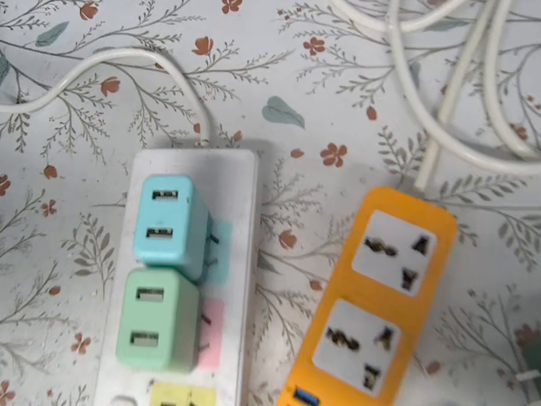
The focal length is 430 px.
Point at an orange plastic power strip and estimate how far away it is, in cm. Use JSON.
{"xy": [356, 350], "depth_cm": 21.1}
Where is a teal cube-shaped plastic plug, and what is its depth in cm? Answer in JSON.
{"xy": [161, 303], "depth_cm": 18.7}
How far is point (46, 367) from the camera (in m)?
0.27
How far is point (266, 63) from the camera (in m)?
0.31
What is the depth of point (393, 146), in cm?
27.3
